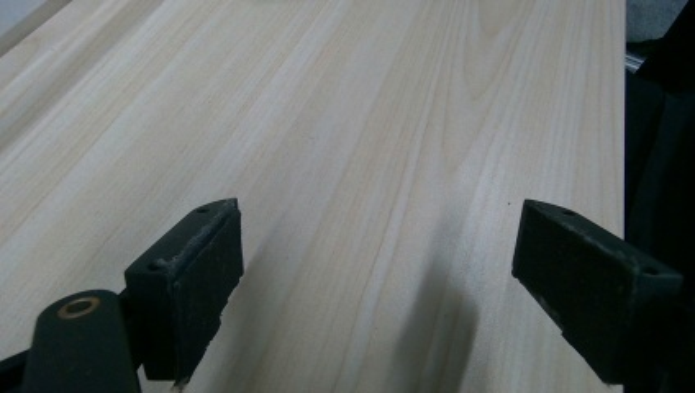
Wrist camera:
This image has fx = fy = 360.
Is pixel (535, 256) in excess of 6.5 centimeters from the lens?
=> Yes
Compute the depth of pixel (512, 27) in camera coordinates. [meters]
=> 0.180
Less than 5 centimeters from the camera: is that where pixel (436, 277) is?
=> No
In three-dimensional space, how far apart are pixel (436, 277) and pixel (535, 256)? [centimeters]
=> 3.6
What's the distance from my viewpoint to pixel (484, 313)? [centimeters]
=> 11.5
